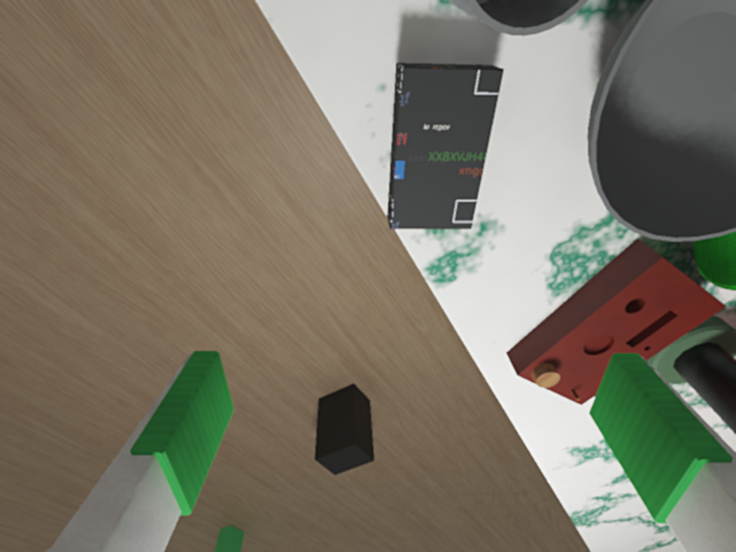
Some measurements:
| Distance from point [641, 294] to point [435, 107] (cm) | 25 |
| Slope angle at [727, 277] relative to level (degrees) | 90 |
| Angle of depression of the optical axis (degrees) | 55 |
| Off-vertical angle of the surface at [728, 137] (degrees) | 53 |
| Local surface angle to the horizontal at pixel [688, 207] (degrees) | 59 |
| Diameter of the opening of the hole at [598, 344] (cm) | 3 |
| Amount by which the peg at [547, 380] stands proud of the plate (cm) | 1 |
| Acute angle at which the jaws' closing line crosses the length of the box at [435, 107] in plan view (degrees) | 88 |
